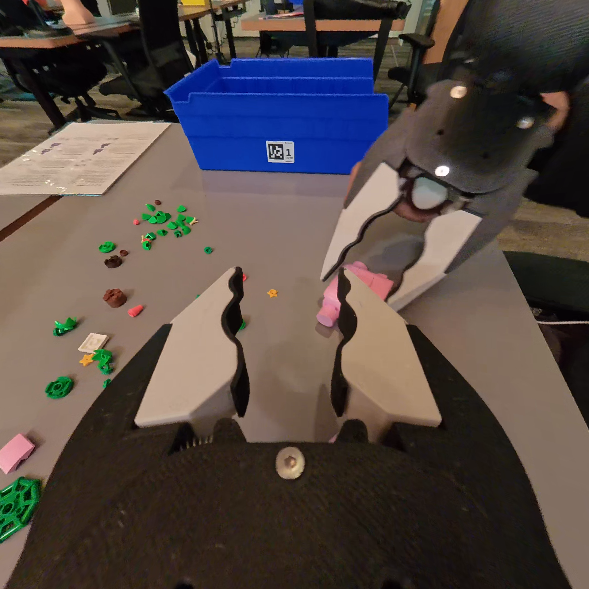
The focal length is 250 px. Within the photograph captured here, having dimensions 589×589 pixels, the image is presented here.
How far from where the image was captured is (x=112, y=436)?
5.8 centimetres

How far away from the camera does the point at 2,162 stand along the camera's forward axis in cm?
197.4

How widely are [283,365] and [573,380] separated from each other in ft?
0.772

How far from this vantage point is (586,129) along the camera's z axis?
0.575 feet

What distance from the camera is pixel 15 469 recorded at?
0.158 metres

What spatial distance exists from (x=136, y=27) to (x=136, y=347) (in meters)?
2.731

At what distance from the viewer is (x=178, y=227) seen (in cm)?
30.9

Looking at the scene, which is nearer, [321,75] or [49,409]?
[49,409]

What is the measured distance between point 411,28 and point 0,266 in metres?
6.197

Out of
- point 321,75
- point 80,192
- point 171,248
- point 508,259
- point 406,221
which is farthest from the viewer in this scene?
point 321,75

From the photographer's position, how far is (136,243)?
0.959ft

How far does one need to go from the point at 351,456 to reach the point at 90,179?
507mm

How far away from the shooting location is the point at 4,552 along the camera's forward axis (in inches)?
5.32

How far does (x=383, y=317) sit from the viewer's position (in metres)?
0.095

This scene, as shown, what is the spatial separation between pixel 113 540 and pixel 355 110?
1.296 feet

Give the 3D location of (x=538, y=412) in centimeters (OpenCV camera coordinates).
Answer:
(17.2, 8.3, 17.4)

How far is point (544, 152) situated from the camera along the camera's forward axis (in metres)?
0.196

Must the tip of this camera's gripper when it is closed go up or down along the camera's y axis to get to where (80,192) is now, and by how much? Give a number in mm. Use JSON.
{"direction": "up", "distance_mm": 134}

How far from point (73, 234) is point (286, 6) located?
2009 millimetres

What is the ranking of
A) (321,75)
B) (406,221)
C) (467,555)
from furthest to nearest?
(321,75), (406,221), (467,555)

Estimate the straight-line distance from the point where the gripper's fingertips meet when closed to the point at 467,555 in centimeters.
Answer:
12.9

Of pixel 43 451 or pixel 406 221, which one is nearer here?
pixel 43 451

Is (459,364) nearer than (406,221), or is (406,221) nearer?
(459,364)

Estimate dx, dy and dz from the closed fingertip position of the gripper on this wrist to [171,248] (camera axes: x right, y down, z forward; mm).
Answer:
(-142, -39, 133)

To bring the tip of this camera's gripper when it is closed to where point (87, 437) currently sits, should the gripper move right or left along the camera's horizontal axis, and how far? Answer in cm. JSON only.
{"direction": "left", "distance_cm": 4.8}

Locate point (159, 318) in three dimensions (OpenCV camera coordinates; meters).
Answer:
(-0.124, 0.022, 0.228)

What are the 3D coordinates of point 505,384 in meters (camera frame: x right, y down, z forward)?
(0.159, 0.068, 0.186)
